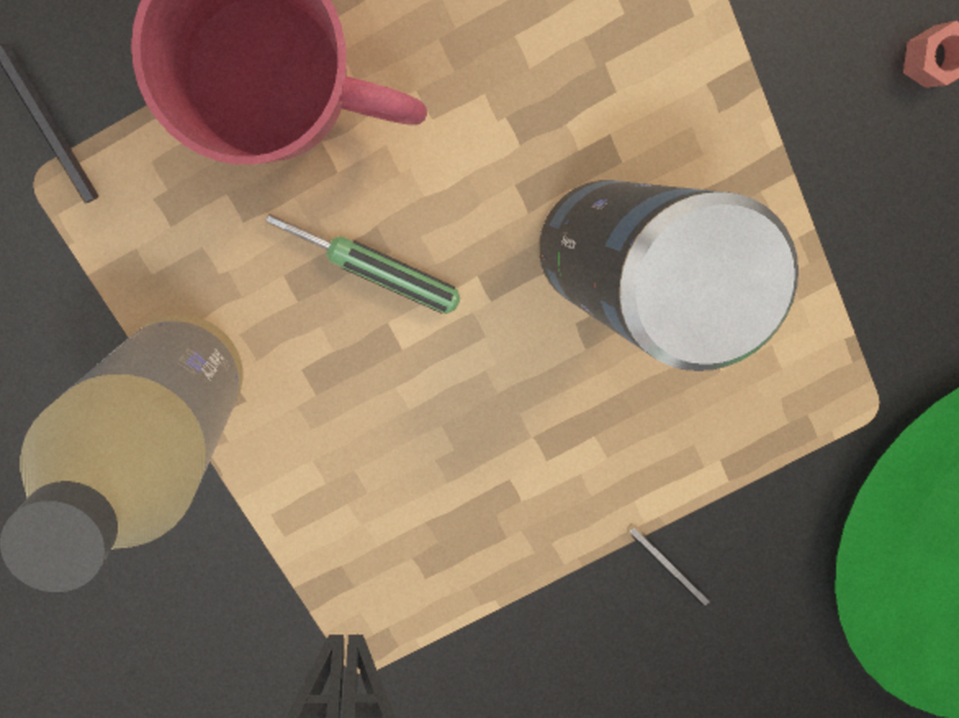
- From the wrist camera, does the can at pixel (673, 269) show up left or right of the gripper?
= right
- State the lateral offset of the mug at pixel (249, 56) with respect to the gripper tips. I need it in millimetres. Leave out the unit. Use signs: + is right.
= -54
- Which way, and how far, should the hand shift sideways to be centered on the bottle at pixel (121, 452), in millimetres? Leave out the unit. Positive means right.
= -79
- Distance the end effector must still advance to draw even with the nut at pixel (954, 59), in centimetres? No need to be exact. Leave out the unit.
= 25
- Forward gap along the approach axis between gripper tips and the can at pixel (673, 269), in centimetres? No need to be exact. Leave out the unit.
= 13
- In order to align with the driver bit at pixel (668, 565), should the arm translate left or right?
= right
